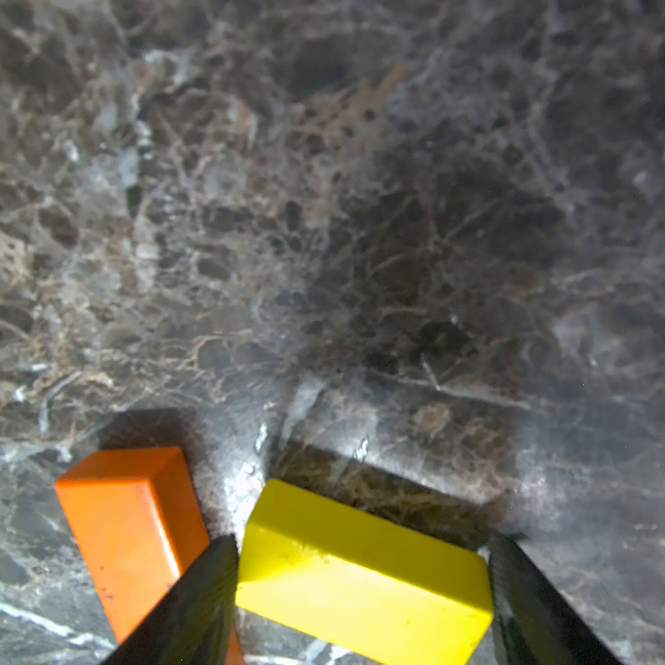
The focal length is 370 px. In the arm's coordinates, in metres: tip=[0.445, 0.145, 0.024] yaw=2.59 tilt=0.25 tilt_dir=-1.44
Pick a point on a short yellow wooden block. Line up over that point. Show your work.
Short yellow wooden block: at (366, 581)
Where the gripper would land: (358, 554)
Error right in the picture ≈ 0.004 m
Error up in the picture ≈ 0.000 m
Picture right, in the arm's axes = (cos(yaw), sin(yaw)) = (cos(2.59), sin(2.59)) = (-0.852, 0.524)
Picture up, in the arm's axes = (-sin(yaw), cos(yaw)) = (-0.524, -0.852)
Move = error right × picture right + error up × picture up = 0.004 × (-0.852, 0.524) + 0.000 × (-0.524, -0.852) = (-0.003, 0.002) m
Goal = tip + move = (0.445, 0.145) + (-0.003, 0.002) = (0.442, 0.147) m
Length of the move = √((-0.003)² + 0.002²) = 0.004 m
Lined up already (within 0.02 m)? 0.004 < 0.02, so yes
